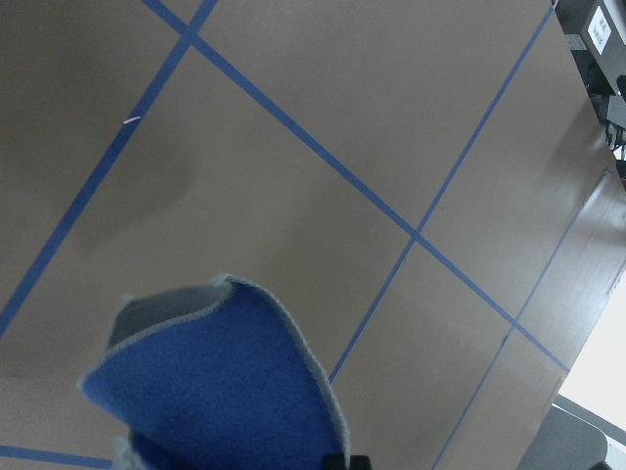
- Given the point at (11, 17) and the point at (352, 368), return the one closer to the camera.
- The point at (11, 17).
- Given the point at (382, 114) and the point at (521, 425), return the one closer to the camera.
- The point at (382, 114).
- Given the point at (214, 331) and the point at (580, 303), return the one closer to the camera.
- The point at (214, 331).
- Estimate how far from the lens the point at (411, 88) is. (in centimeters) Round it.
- ~56 centimetres.
